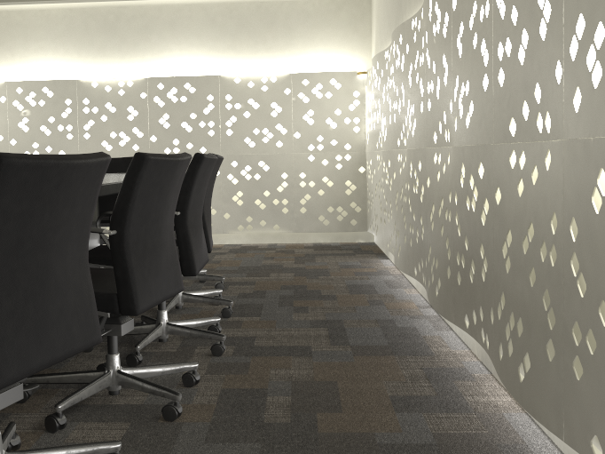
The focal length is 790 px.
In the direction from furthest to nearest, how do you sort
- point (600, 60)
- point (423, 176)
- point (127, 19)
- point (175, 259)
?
point (127, 19), point (423, 176), point (175, 259), point (600, 60)

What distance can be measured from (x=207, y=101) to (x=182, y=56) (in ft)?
1.55

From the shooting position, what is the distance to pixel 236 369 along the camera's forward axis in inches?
108

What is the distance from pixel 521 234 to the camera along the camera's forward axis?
6.79ft

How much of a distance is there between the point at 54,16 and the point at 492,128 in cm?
516

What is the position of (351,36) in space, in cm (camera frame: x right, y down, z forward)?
(41, -157, 651)

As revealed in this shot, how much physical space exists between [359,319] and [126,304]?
163cm

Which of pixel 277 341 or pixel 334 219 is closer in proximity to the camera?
pixel 277 341

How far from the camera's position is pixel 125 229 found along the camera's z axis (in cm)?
211

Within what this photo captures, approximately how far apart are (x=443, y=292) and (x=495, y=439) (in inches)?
41.1

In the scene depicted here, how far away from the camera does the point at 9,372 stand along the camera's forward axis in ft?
4.85

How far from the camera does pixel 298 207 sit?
6490 millimetres

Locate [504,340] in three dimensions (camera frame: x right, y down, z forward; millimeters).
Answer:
(546, 307, 2197)

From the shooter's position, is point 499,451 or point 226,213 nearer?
point 499,451

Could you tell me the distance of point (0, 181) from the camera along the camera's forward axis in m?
1.40

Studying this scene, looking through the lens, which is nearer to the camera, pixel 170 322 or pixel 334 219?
pixel 170 322

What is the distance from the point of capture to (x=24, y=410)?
2305 mm

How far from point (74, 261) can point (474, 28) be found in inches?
58.8

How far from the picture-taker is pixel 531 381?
1.94m

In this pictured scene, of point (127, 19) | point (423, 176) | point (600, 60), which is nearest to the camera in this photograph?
point (600, 60)

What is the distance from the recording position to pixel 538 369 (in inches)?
74.6

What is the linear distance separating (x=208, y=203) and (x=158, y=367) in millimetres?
1258

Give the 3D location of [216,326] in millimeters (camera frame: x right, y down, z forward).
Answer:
(-353, 409, 3236)
